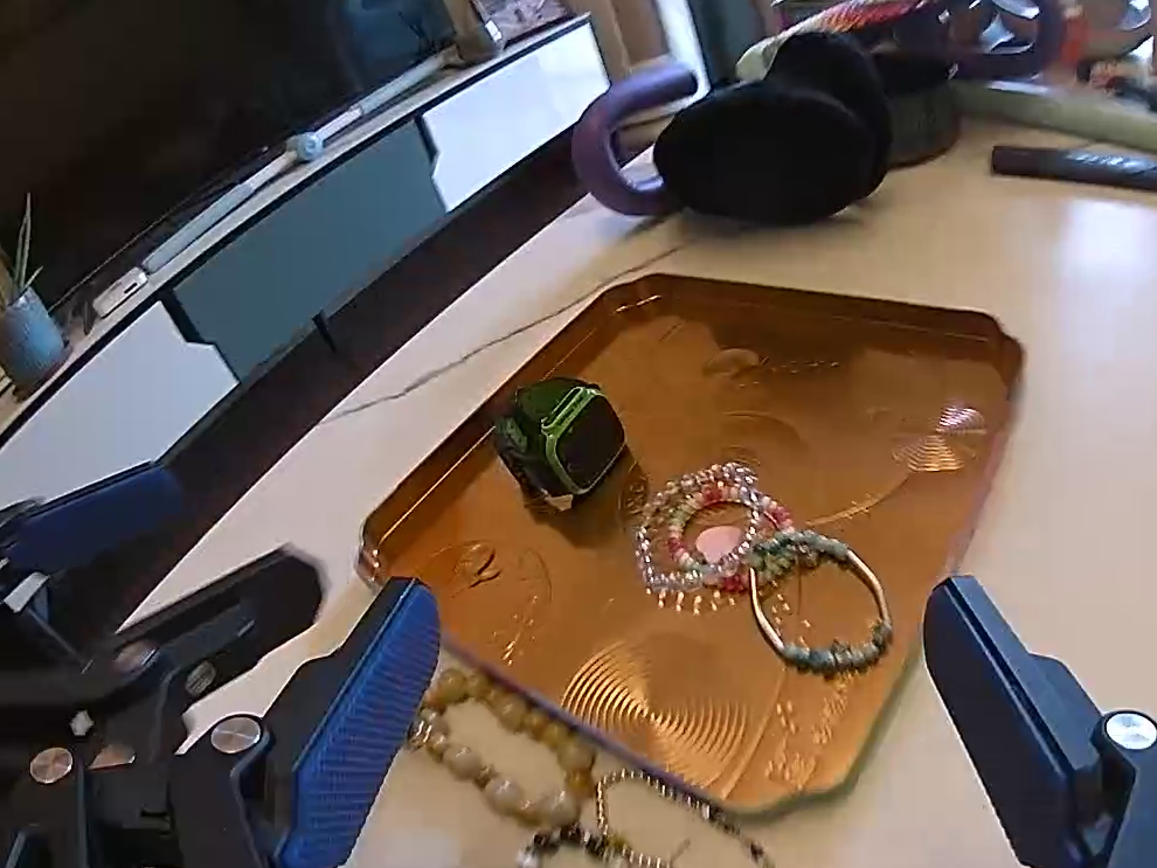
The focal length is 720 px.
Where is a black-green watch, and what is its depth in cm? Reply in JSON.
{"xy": [556, 435], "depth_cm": 31.1}
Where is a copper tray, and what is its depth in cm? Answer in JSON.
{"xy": [868, 414], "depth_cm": 32.5}
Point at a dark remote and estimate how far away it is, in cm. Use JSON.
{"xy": [1082, 166], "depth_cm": 43.9}
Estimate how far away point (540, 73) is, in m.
1.520
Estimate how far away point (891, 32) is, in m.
0.487
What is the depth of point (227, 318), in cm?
105.6
